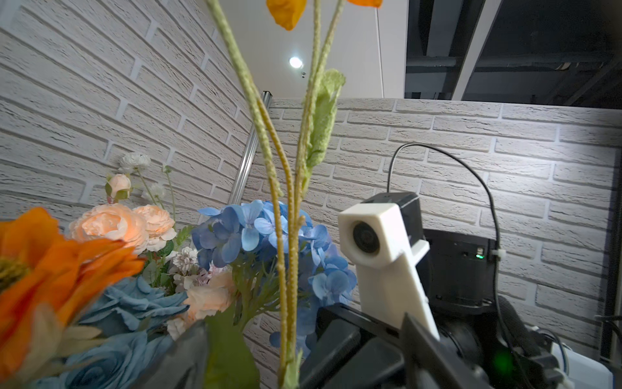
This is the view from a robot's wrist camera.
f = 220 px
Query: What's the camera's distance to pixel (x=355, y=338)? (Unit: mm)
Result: 127
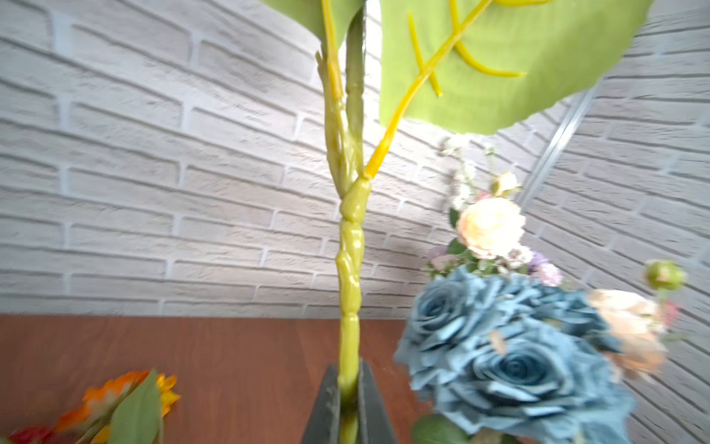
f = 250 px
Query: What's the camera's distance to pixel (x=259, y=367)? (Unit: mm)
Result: 490
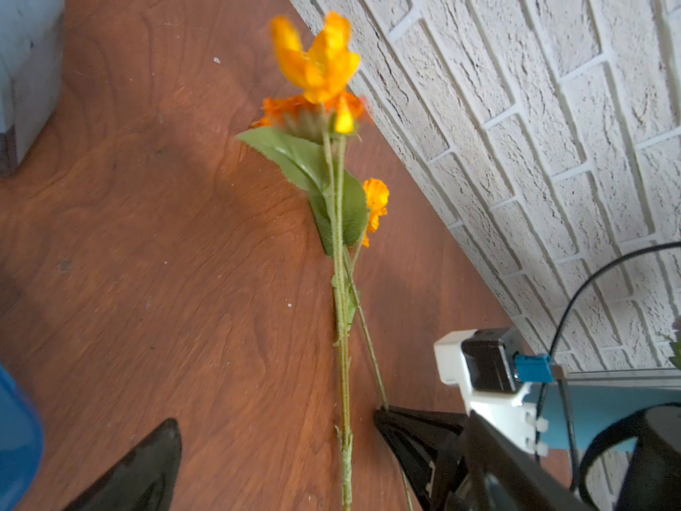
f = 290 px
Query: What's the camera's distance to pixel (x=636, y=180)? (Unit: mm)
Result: 449
